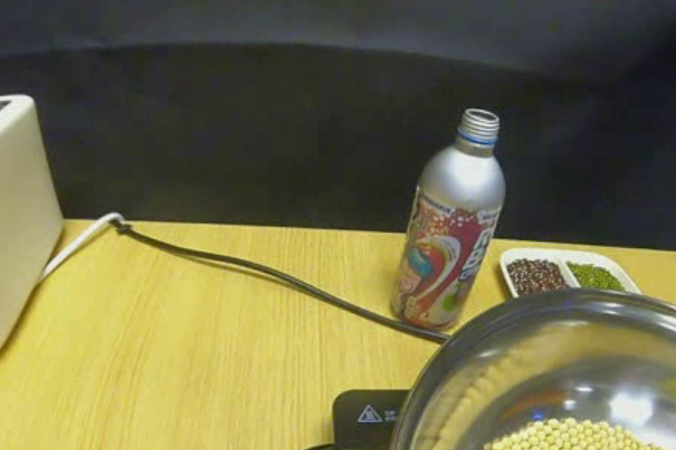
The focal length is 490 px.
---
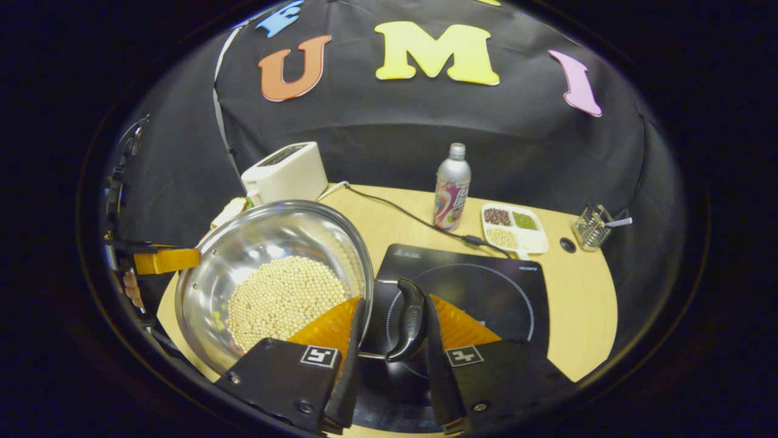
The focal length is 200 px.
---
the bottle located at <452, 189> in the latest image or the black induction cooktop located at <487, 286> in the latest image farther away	the bottle
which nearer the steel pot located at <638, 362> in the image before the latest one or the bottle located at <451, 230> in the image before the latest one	the steel pot
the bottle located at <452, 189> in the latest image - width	6.2 cm
